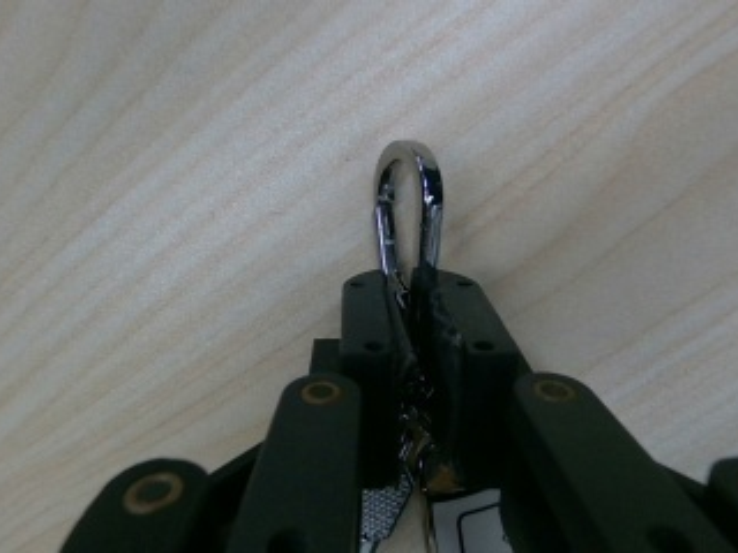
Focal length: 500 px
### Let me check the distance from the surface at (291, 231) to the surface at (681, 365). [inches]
3.6 inches.

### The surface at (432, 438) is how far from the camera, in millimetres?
86 millimetres.

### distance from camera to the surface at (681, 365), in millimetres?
111 millimetres.

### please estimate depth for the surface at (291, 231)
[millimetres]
115 millimetres.

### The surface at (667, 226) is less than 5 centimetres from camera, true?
Nope.

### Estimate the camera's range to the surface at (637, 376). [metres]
0.112 metres.

